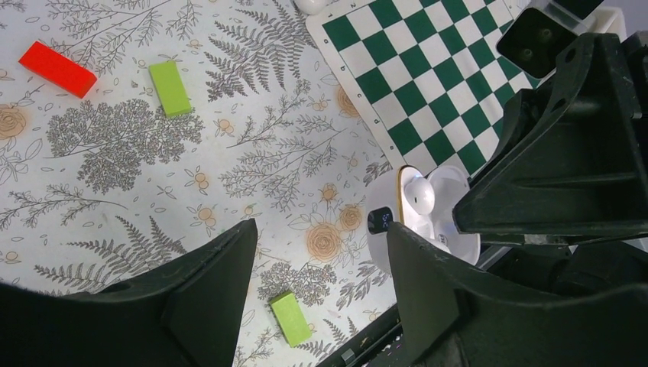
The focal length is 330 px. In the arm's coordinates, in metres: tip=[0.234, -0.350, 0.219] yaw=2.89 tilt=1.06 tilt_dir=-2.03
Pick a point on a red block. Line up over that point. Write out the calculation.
Red block: at (41, 59)
Where the gripper would land: (254, 232)
Offset right in the image ≈ -0.191 m
Offset up in the image ≈ 0.149 m
Image right, in the arm's axes = (cos(yaw), sin(yaw)) = (cos(2.89), sin(2.89)) = (-0.969, 0.249)
Image up, in the arm's axes = (-sin(yaw), cos(yaw)) = (-0.249, -0.969)
Move = offset right × image right + offset up × image up = -0.191 × (-0.969, 0.249) + 0.149 × (-0.249, -0.969) = (0.148, -0.192) m
New position = tip + move = (0.234, -0.350) + (0.148, -0.192) = (0.382, -0.542) m
Distance to move = √(0.148² + (-0.192)²) = 0.242 m
Lined up before the move (within 0.02 m)? 0.242 ≥ 0.02, so no
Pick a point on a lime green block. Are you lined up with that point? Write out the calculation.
Lime green block: at (172, 95)
Where the gripper would land: (254, 232)
Offset right in the image ≈ -0.085 m
Offset up in the image ≈ 0.131 m
Image right, in the arm's axes = (cos(yaw), sin(yaw)) = (cos(2.89), sin(2.89)) = (-0.969, 0.249)
Image up, in the arm's axes = (-sin(yaw), cos(yaw)) = (-0.249, -0.969)
Move = offset right × image right + offset up × image up = -0.085 × (-0.969, 0.249) + 0.131 × (-0.249, -0.969) = (0.050, -0.148) m
New position = tip + move = (0.234, -0.350) + (0.050, -0.148) = (0.284, -0.498) m
Distance to move = √(0.050² + (-0.148)²) = 0.156 m
Lined up (within 0.02 m)? 0.156 ≥ 0.02, so no
